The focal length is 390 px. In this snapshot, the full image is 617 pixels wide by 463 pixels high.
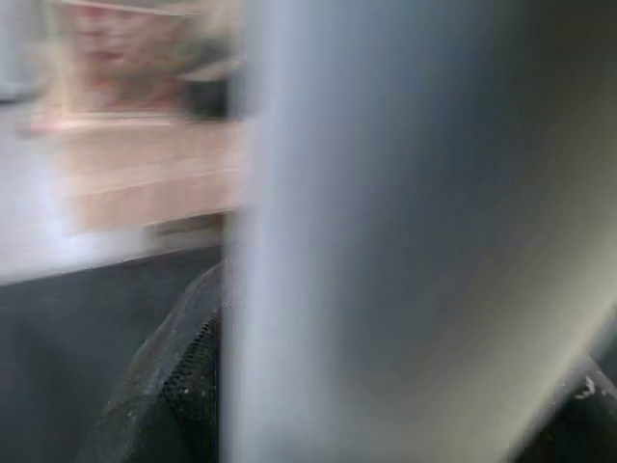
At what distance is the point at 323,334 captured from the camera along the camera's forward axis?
6.4 centimetres

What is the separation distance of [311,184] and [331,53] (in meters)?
0.017

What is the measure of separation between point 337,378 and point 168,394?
27 mm

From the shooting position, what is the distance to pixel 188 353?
0.064 m

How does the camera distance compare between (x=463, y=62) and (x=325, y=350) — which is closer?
(x=463, y=62)

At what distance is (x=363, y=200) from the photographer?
54 mm

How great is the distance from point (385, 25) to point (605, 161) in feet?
0.100

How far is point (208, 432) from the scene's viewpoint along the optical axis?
0.059 m

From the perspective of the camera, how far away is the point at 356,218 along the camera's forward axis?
55mm

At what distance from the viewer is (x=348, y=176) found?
0.174 feet

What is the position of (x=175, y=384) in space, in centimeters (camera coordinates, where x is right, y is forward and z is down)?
(-2.1, 6.0, 2.4)

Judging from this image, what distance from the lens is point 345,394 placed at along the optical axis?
0.067 m

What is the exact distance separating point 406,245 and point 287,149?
0.022 meters

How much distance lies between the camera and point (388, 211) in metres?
0.054

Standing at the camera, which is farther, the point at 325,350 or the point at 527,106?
the point at 325,350

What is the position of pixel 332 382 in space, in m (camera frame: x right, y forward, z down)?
(0.004, 0.067, 0.026)

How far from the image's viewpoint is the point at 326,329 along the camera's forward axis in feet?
0.208

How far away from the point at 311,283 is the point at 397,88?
0.031 meters

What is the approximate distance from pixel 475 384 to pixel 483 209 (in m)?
0.031

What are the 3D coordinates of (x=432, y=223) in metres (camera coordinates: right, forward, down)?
(0.017, 0.053, -0.001)
